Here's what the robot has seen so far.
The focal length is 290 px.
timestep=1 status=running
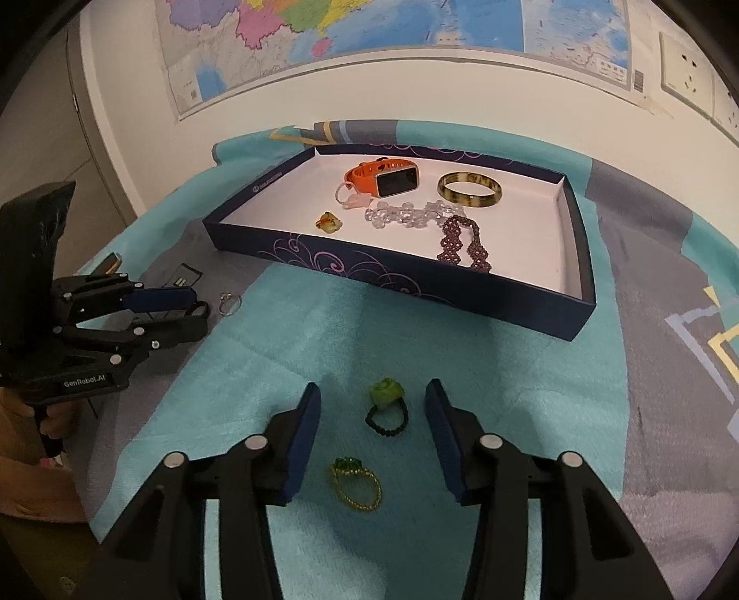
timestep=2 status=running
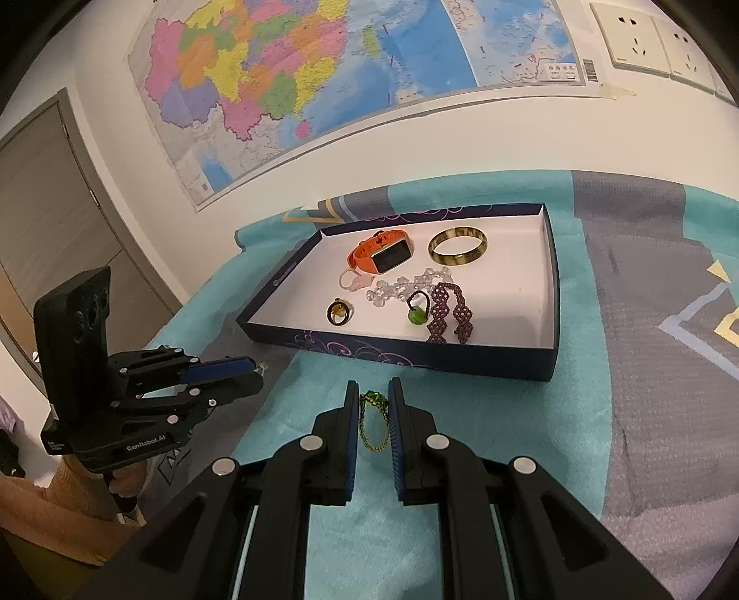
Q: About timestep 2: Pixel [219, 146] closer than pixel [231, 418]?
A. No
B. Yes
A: A
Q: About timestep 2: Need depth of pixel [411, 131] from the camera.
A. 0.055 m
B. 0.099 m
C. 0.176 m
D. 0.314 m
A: D
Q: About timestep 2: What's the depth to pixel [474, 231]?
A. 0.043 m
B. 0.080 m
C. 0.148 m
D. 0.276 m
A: D
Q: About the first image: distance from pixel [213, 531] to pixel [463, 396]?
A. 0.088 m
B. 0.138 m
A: B
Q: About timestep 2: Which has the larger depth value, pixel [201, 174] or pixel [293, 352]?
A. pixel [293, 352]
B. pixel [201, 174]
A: B
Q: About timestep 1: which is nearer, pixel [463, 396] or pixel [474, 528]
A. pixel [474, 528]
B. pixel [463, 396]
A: A
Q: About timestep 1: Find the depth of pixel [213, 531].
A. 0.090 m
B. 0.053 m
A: A
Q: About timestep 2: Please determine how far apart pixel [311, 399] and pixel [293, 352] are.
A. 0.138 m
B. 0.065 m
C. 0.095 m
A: B
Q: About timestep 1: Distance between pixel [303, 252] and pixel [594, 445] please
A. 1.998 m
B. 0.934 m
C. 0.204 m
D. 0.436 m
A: C
